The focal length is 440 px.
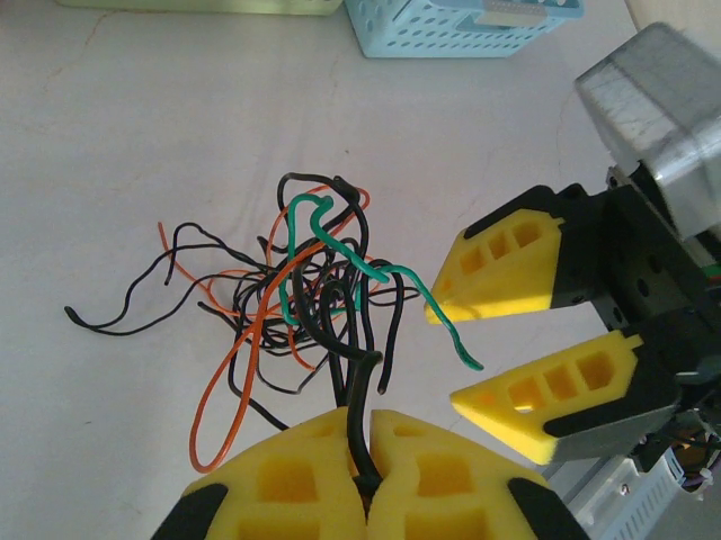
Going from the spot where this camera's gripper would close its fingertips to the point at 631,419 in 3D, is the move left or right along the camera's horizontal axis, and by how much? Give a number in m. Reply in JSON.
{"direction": "right", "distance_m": 0.077}

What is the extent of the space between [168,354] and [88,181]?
0.107 metres

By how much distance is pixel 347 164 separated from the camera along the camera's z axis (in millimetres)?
335

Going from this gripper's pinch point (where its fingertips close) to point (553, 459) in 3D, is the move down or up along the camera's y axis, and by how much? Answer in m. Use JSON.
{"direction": "down", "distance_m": 0.030}

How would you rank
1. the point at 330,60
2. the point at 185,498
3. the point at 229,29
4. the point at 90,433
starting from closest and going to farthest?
the point at 185,498 < the point at 90,433 < the point at 229,29 < the point at 330,60

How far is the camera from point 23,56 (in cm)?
24.2

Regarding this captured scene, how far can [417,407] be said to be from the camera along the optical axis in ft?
1.053

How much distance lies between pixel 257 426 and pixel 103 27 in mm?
259

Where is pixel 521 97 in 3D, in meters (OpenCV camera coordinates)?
(0.168, -0.181, 0.463)

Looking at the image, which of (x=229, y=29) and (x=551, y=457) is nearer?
(x=551, y=457)

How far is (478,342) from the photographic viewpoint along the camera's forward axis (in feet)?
1.189

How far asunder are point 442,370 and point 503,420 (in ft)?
0.641

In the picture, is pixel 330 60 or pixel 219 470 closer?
pixel 219 470

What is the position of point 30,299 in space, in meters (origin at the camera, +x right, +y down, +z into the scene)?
(-0.166, 0.015, 0.221)

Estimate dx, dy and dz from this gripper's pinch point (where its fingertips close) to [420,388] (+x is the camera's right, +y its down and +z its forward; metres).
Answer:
(0.042, 0.053, 0.232)

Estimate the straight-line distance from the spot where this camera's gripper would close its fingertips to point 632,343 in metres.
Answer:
0.092

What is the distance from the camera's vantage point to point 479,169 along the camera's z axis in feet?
1.335

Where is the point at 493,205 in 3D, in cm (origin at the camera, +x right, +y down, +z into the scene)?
(12.2, -5.9, 40.7)

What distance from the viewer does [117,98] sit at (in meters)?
0.262

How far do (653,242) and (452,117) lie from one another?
289 mm

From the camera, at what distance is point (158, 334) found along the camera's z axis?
0.247 meters

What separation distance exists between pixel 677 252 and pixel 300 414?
218 millimetres

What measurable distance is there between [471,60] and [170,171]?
0.316 m

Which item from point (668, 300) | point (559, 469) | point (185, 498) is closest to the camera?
point (185, 498)

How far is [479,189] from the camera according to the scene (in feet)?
1.316

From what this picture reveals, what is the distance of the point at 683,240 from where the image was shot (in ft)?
0.471

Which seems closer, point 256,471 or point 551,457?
point 256,471
